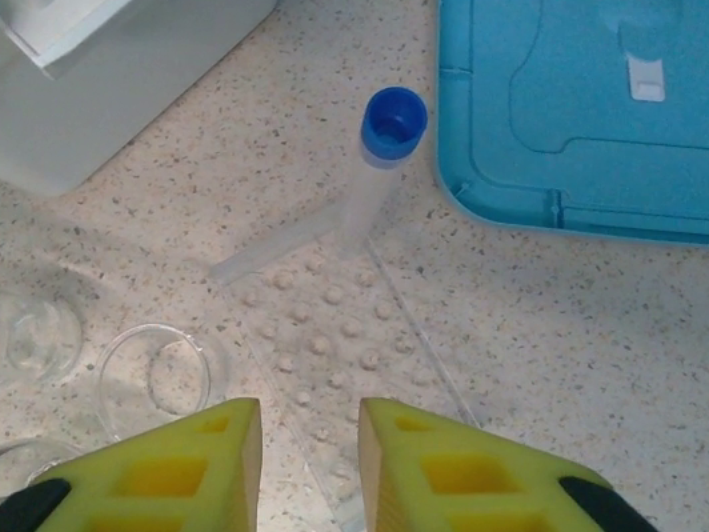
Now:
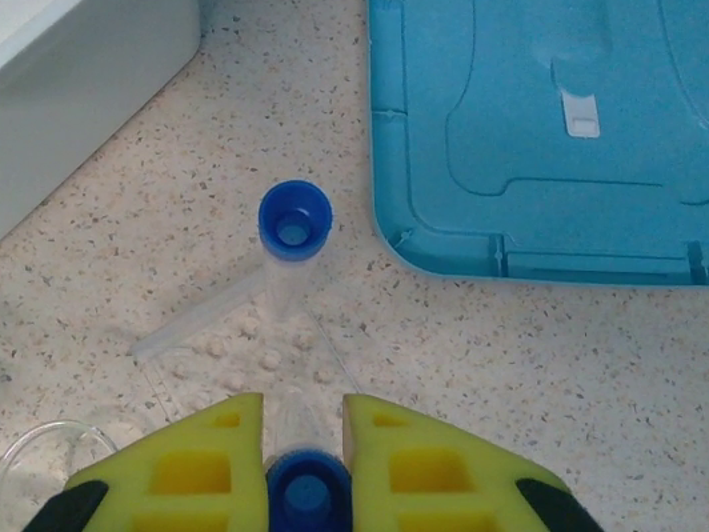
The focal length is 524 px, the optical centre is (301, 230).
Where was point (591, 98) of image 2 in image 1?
[658, 62]
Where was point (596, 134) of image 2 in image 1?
[660, 97]
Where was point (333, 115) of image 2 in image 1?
[400, 72]
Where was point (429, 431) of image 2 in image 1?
on the gripper
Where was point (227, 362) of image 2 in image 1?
[292, 294]
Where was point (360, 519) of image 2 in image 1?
on the gripper
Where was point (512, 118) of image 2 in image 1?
[576, 79]
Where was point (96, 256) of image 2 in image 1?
[176, 193]
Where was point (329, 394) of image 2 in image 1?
[386, 328]
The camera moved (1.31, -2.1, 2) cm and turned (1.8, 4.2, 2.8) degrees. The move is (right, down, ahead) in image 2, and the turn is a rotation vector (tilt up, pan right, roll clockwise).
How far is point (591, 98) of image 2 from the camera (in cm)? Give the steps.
Same point in image 1: (658, 62)
Lens distortion: small
Corrected for the turn = (658, 62) rotated by (-1.8, -4.2, -2.8) degrees = (594, 72)
Shift in y = 72 - 98 = -26 px
Pixels from centre = 72 - 230 = -158 px
Depth = (focal length * move down - pixels from centre * move ahead) / shift = (524 * (-2.1) - (-158) * 2) / (-26) = (-1100.4 - (-316)) / (-26) = -784.4 / (-26) = 30.2 cm
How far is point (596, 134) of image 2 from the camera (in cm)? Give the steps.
Same point in image 1: (660, 97)
Lens distortion: small
Corrected for the turn = (660, 97) rotated by (-1.8, -4.2, -2.8) degrees = (598, 104)
Shift in y = 104 - 134 = -30 px
Pixels from centre = 104 - 230 = -126 px
Depth = (focal length * move down - pixels from centre * move ahead) / shift = (524 * (-2.1) - (-126) * 2) / (-30) = (-1100.4 - (-252)) / (-30) = -848.4 / (-30) = 28.3 cm
